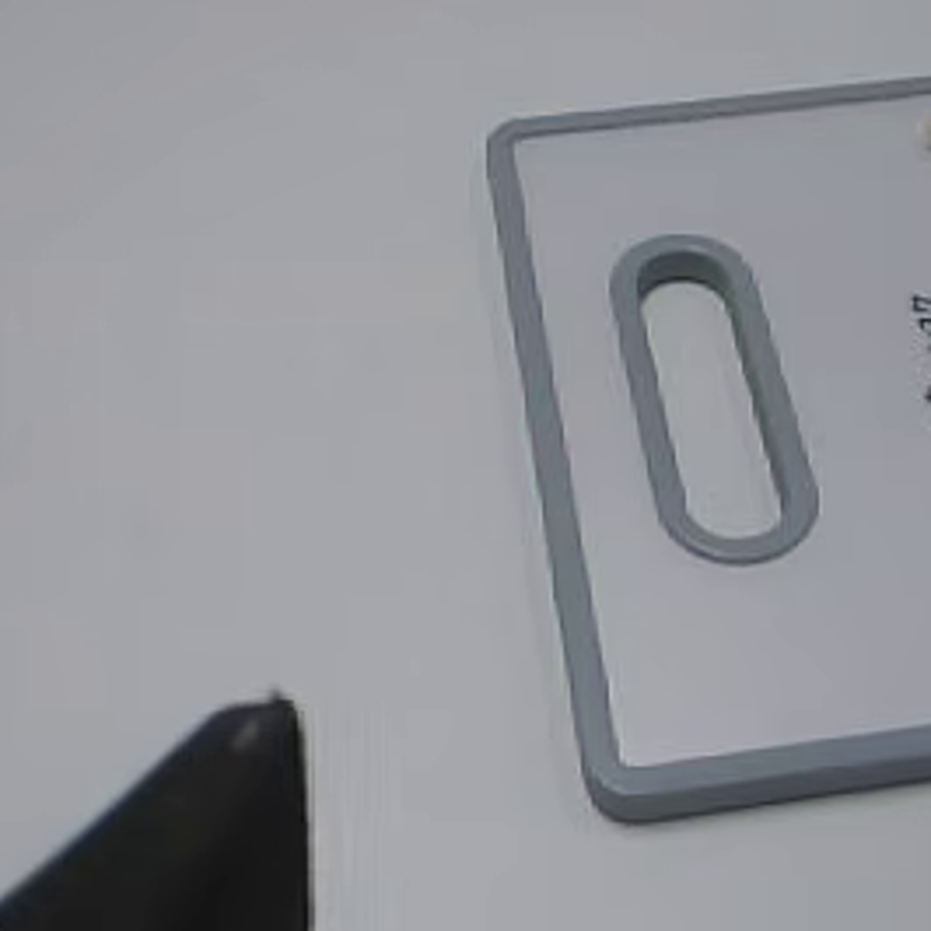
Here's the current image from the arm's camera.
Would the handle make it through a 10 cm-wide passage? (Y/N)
Y.

